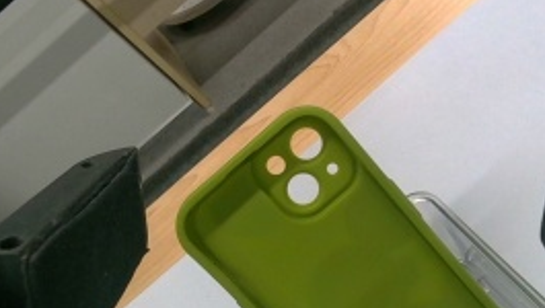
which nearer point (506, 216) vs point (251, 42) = point (506, 216)
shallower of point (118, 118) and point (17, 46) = point (17, 46)
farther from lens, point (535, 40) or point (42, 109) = point (42, 109)
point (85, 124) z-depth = 133 centimetres
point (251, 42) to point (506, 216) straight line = 145 centimetres
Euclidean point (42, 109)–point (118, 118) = 21 centimetres
